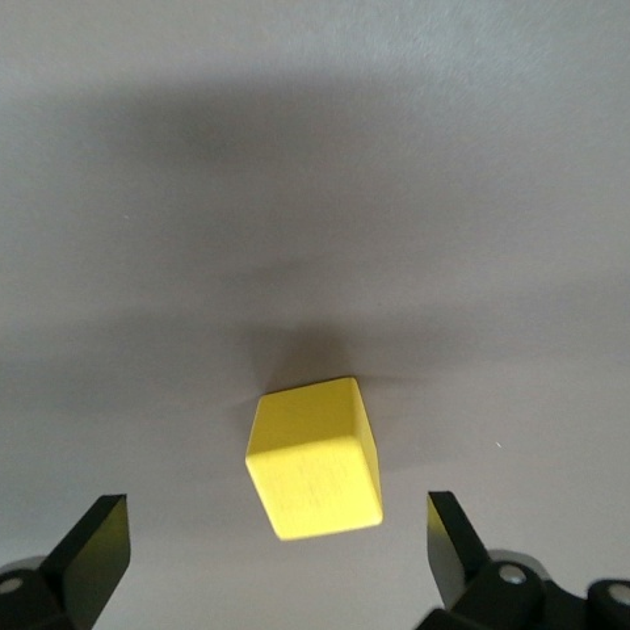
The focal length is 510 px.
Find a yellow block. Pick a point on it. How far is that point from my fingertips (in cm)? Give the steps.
Where the fingertips would meet: pixel (278, 502), depth ≈ 16.4 cm
Yellow block: pixel (313, 458), depth ≈ 21.2 cm
Forward = object depth - fingertip depth = 21.2 - 16.4 = 4.8 cm
Right of the fingertips ≈ 1.1 cm
Down from the fingertips ≈ -0.1 cm
Total distance = √(forward² + right² + down²) = √(4.8² + 1.1² + (-0.1)²) = 4.9 cm
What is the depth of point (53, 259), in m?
0.234
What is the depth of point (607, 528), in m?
0.287
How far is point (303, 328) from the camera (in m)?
0.244
